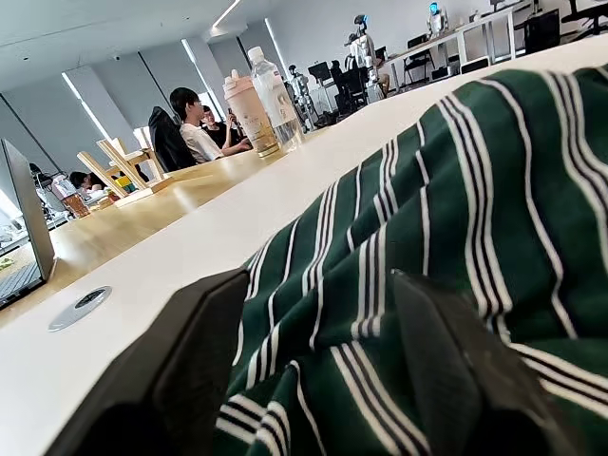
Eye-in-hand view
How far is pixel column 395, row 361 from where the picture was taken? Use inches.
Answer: 3.7 in
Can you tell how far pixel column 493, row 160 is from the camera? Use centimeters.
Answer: 11.2 cm
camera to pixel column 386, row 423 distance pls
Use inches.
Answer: 3.2 in
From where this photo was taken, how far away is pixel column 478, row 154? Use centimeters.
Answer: 11.4 cm
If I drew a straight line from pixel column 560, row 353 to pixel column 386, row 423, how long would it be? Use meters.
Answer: 0.055 m
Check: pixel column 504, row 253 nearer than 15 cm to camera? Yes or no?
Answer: yes
